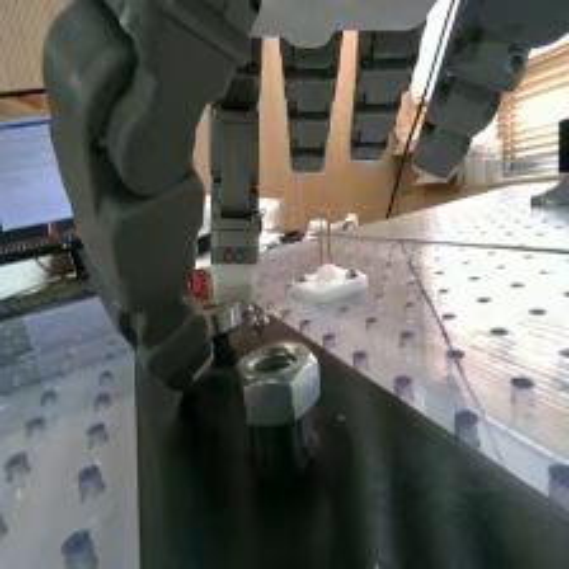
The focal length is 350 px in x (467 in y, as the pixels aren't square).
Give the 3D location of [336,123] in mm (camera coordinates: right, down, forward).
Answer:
(410, -1022, 2942)

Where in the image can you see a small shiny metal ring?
(227,318)

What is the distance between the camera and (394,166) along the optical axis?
3274mm

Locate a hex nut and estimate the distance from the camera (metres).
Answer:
(280, 384), 0.076 metres

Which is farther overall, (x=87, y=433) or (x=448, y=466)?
(x=87, y=433)

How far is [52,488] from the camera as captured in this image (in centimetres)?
10.4

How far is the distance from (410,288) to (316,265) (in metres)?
0.119

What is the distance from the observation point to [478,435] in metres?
0.089

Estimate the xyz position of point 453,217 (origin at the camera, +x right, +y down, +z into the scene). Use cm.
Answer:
(20.7, -6.2, 43.4)

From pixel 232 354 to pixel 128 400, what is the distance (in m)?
0.048

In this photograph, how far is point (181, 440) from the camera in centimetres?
9.7

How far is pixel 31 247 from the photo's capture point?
0.902 m

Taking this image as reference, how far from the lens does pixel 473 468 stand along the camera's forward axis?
71 millimetres

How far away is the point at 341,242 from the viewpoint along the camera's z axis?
405 millimetres

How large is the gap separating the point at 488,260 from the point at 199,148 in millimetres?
2412

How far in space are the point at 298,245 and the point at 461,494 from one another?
39.5 cm

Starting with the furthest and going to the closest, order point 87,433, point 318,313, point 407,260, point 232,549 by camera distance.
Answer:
point 407,260 > point 318,313 > point 87,433 > point 232,549

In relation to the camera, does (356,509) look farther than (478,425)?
No

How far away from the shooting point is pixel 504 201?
0.469 meters
